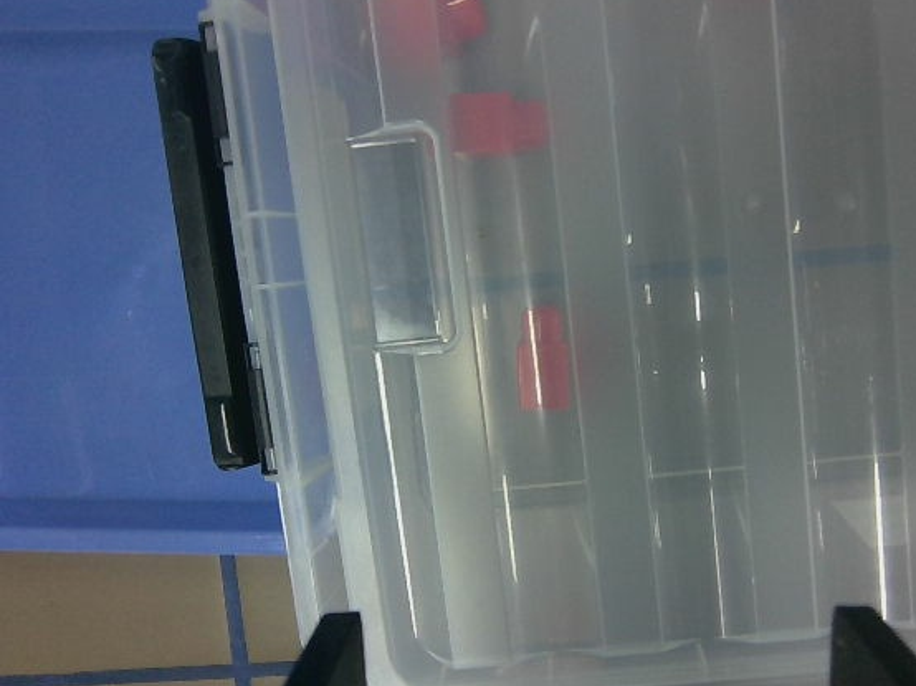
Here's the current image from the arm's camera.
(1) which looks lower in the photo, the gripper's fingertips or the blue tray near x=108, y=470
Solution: The gripper's fingertips.
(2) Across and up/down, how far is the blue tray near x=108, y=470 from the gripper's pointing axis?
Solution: Left 283 mm and down 54 mm.
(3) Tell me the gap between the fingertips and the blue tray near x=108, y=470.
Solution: About 427 mm.
